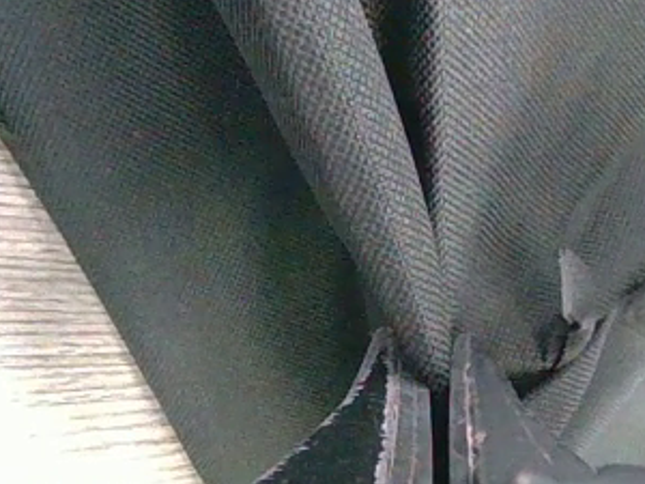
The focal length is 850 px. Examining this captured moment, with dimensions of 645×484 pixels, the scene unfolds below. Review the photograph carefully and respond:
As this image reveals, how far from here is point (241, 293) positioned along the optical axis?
0.519ft

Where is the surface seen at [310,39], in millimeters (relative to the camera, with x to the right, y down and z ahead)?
(-1, -25, 107)

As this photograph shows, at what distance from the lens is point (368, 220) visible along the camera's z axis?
116 mm

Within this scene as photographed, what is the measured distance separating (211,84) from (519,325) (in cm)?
6.7

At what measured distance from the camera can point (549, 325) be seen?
154 millimetres

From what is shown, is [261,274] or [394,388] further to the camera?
[261,274]

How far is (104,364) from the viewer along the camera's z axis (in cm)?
18.2

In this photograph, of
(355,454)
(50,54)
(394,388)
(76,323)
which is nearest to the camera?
(355,454)

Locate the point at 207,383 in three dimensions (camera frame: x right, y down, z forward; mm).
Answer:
(-23, 29, 175)

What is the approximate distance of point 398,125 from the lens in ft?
0.386

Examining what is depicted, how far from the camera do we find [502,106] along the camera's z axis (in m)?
0.131

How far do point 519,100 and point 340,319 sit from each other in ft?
0.156

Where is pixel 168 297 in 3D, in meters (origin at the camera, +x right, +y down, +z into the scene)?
(-0.029, 0.011, 0.167)

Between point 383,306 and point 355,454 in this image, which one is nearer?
point 355,454

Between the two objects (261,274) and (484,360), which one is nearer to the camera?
(484,360)

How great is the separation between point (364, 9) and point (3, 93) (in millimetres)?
68

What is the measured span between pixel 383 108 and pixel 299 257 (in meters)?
0.040

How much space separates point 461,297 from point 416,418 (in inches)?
1.31

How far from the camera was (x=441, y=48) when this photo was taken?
0.119m

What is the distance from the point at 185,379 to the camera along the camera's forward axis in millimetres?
177

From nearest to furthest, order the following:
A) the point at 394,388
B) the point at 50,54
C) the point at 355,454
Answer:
the point at 355,454 < the point at 394,388 < the point at 50,54

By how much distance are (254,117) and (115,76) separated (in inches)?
1.00

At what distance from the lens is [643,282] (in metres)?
0.155
